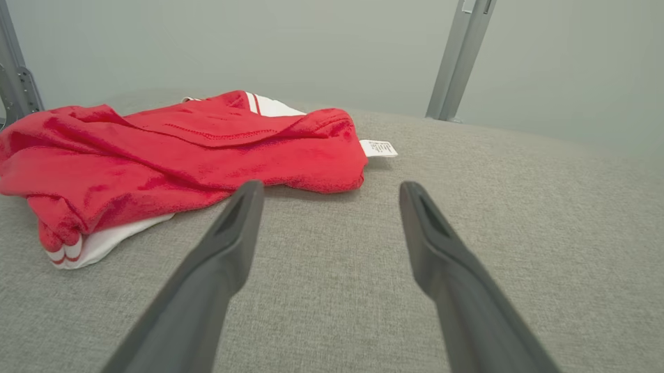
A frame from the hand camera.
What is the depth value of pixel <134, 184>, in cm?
22.9 cm
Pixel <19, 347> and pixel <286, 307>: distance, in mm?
141 mm
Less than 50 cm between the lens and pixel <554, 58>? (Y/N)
N
